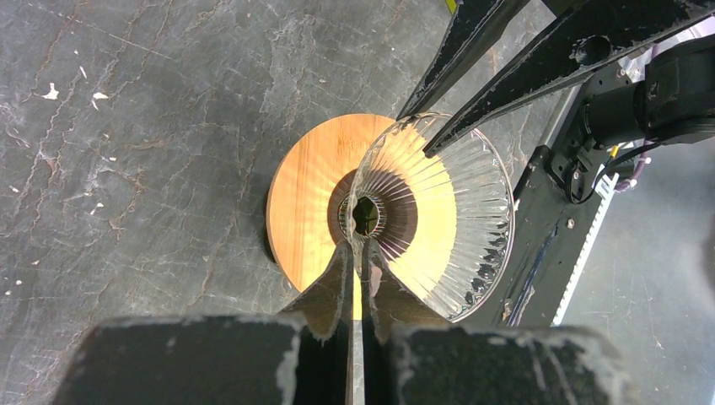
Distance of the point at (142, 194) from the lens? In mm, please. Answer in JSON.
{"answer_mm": 247}
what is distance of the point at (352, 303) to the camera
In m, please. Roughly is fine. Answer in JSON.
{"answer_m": 0.08}
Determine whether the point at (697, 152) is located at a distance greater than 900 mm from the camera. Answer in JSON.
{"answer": false}
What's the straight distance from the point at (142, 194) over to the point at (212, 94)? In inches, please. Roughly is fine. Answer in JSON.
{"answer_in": 3}
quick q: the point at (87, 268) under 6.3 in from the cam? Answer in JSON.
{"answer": false}
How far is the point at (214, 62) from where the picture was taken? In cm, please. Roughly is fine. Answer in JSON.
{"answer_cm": 27}
